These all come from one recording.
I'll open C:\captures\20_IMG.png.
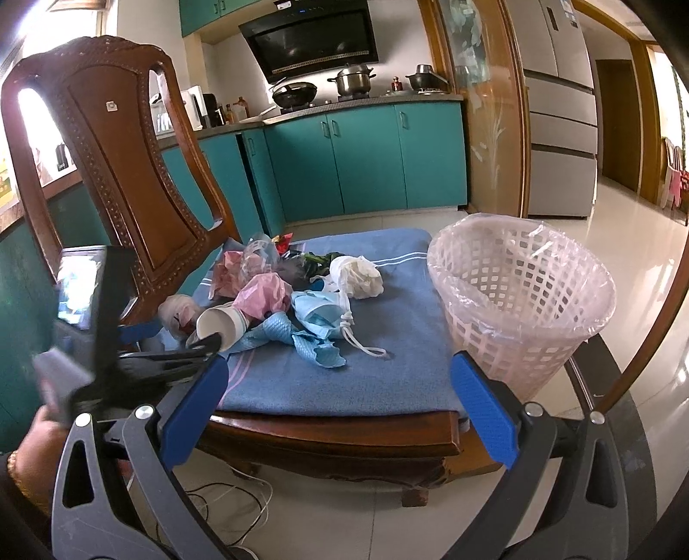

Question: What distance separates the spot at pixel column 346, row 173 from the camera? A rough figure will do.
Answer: Around 159 centimeters.

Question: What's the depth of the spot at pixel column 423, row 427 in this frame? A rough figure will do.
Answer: Around 20 centimeters.

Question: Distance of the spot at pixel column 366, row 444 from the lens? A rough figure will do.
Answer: Around 19 centimeters.

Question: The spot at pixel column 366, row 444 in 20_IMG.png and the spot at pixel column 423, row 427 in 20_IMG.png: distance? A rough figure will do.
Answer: Around 5 centimeters.

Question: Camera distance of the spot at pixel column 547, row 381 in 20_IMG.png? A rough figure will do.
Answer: Around 27 centimeters.

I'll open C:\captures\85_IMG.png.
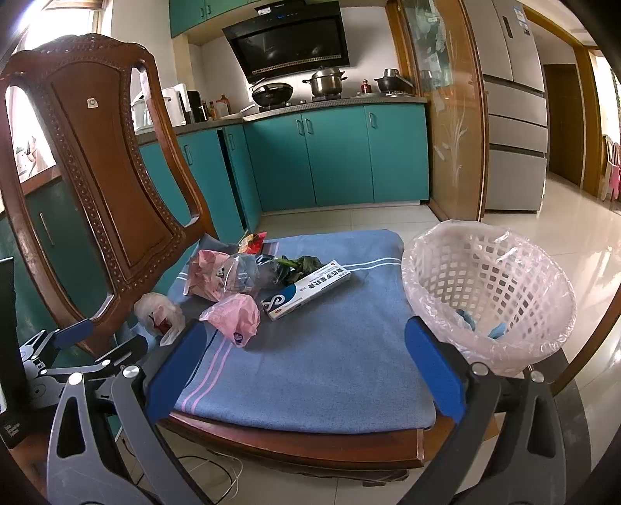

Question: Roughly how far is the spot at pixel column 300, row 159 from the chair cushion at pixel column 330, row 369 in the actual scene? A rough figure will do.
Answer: Around 153 centimeters.

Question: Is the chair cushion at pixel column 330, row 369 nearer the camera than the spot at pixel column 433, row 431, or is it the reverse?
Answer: The spot at pixel column 433, row 431.

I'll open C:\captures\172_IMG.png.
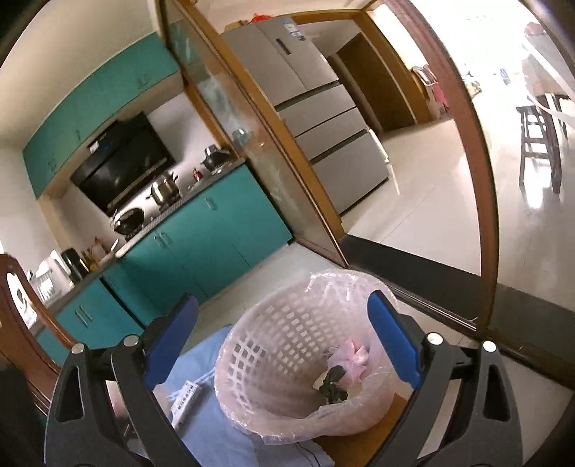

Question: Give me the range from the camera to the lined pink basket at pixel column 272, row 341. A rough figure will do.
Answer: Around 39 centimeters.

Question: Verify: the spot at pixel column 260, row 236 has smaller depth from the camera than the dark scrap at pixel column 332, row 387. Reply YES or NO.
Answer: NO.

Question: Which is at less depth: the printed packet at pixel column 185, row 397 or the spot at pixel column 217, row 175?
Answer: The printed packet at pixel column 185, row 397.

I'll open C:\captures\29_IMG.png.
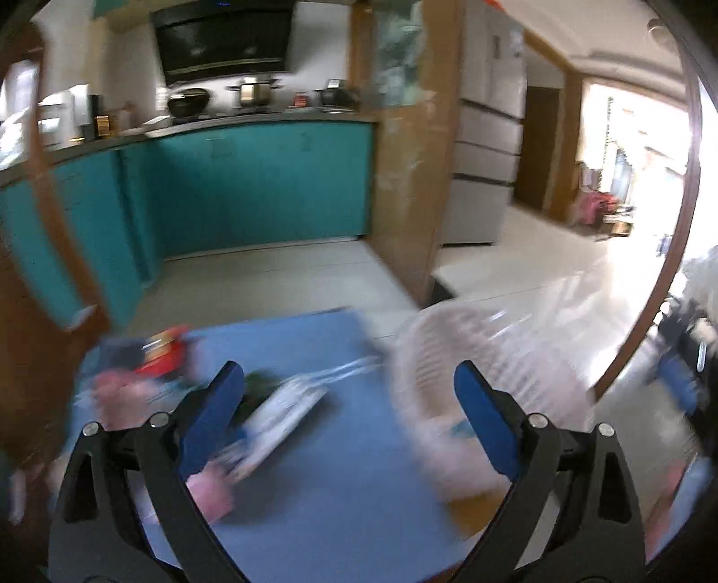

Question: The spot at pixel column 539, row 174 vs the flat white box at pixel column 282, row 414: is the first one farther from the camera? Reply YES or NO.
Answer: YES.

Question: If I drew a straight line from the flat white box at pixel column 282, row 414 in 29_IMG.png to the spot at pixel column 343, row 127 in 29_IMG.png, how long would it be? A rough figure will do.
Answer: Around 147 centimeters.

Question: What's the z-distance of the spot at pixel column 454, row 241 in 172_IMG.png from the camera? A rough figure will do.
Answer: Around 82 centimeters.

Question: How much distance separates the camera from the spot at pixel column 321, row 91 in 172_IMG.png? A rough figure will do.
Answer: Around 149 centimeters.

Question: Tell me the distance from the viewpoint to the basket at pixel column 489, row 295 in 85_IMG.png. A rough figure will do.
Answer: Around 36 centimeters.

